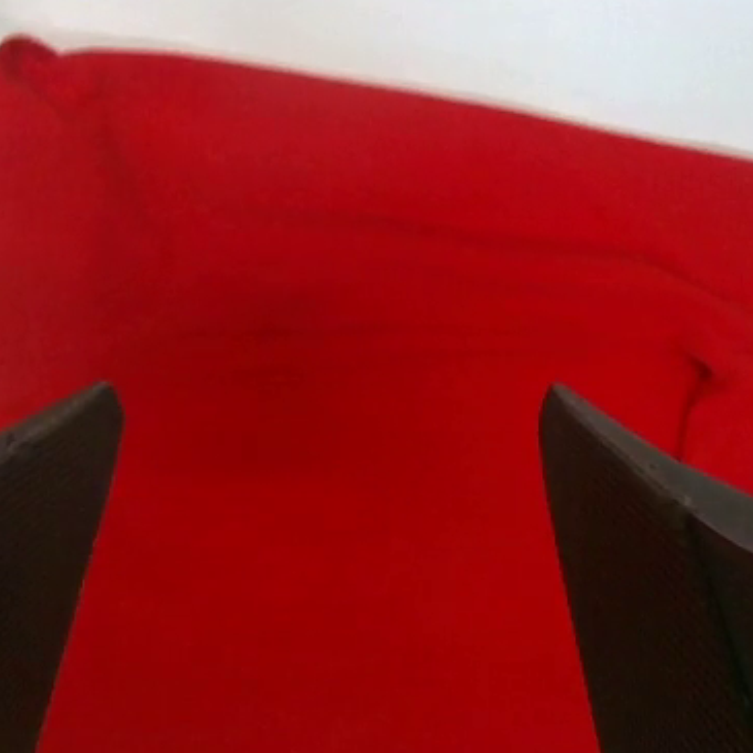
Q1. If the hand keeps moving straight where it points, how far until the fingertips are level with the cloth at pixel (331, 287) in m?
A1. 0.146

